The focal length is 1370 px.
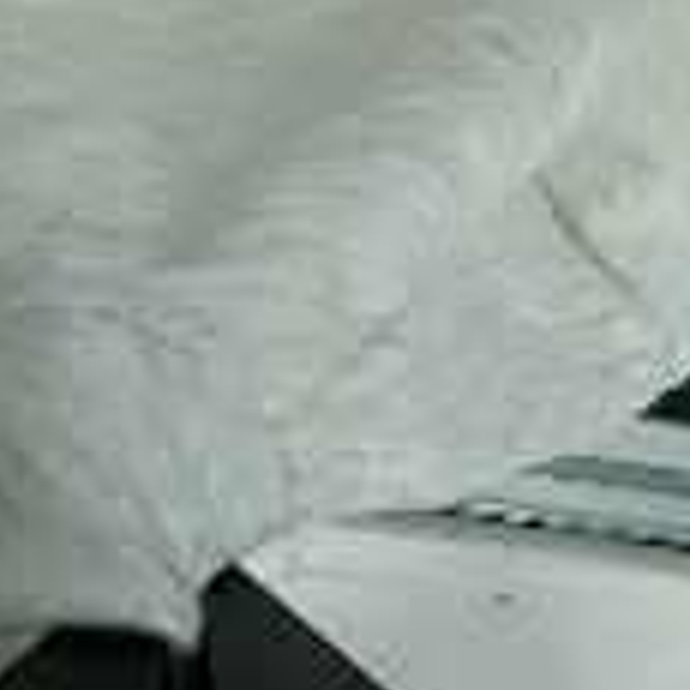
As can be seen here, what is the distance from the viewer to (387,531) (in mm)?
401

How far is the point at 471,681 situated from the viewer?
42.4 centimetres

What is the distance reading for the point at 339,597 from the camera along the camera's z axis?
407 mm

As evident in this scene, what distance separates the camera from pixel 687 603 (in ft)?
1.389
